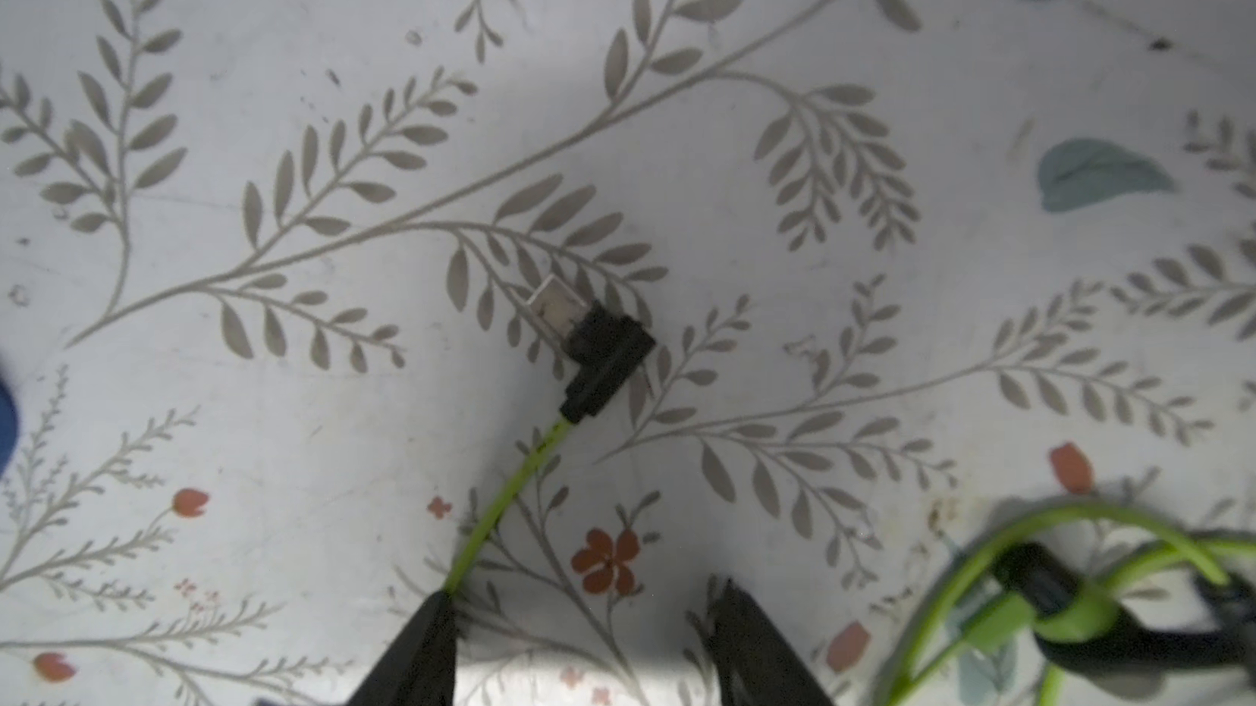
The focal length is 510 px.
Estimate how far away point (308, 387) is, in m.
0.09
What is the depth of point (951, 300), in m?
0.09
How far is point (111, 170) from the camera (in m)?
0.09
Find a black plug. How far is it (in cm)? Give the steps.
Location: (608, 343)
Edges: (565, 399), (629, 317)
Size in pixels = √((629 − 565)² + (399 − 317)²) = 104 px
Real size ≈ 1.8 cm
Depth = focal length × real size ÷ size in pixels = 510 × 1.8 ÷ 104 = 8.8 cm
